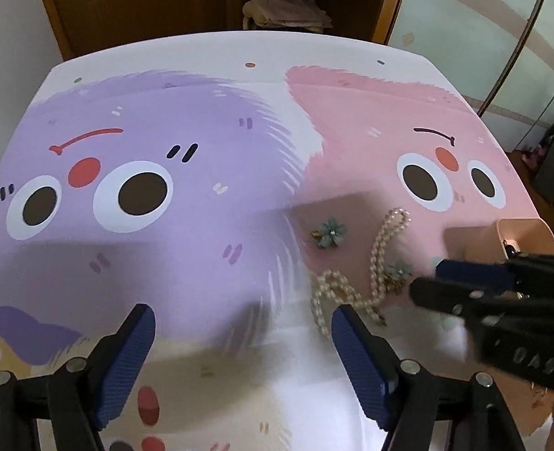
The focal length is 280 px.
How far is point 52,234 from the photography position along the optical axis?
171 mm

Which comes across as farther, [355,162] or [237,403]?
[355,162]

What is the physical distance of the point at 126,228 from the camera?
0.184m

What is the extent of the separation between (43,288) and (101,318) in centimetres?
5.8

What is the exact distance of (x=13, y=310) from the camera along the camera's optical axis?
13.5 centimetres

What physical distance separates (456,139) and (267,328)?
0.325 meters

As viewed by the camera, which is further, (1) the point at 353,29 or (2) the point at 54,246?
(1) the point at 353,29

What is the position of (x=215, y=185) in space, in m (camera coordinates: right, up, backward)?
(-0.047, 0.031, -0.211)

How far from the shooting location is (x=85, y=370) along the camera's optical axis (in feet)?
0.207

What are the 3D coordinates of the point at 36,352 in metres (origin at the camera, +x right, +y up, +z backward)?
(-0.163, -0.088, -0.127)

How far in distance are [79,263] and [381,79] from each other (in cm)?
40.5

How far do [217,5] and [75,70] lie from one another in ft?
3.654

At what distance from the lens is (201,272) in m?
0.177

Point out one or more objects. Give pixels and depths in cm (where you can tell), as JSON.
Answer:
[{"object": "pearl necklace", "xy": [375, 273]}, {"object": "pink tray", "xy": [517, 232]}, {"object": "cartoon table mat", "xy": [196, 181], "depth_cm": 21.1}]

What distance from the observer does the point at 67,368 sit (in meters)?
0.061

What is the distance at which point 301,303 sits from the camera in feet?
0.580

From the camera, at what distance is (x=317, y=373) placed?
0.156 meters
